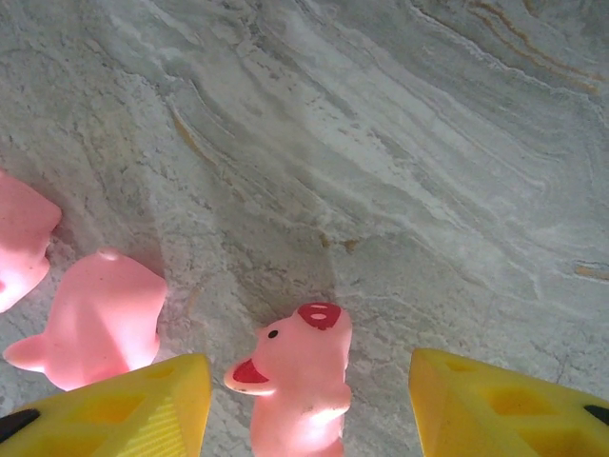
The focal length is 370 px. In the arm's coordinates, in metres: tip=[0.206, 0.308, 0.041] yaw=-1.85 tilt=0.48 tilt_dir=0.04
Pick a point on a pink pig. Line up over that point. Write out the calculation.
Pink pig: at (297, 376)
Going straight down, the gripper lands at: (310, 368)
Offset right in the picture ~ -0.004 m
Offset up in the picture ~ -0.002 m
Picture right, in the arm's axes = (cos(yaw), sin(yaw)) = (cos(-1.85), sin(-1.85)) = (-0.276, -0.961)
Picture up, in the arm's axes = (-sin(yaw), cos(yaw)) = (0.961, -0.276)
Move = offset right * picture right + offset up * picture up = -0.004 * (-0.276, -0.961) + (-0.002) * (0.961, -0.276) = (-0.001, 0.004) m
Target = tip + move = (0.206, 0.308) + (-0.001, 0.004) = (0.205, 0.312) m
Length of the move = sqrt((-0.001)**2 + 0.004**2) = 0.004 m
Lined up before the move (within 0.02 m)? 0.004 < 0.02, so yes
